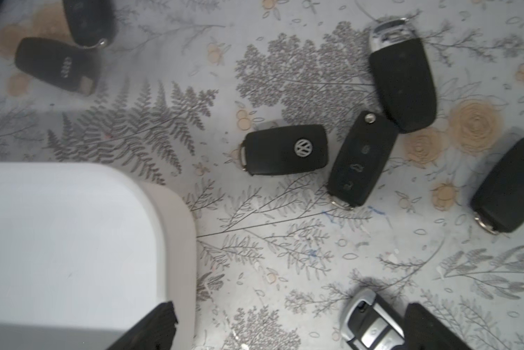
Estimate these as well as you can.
**Question:** what's the in-plane offset to the BMW key located at (375, 335) from the tool tip's line
Answer in cm.
**Answer:** 6.0 centimetres to the right, 7.8 centimetres down.

**Question:** What's the distance from my viewpoint to the BMW key located at (375, 335)? Answer in cm.
**Answer:** 16.7 centimetres.

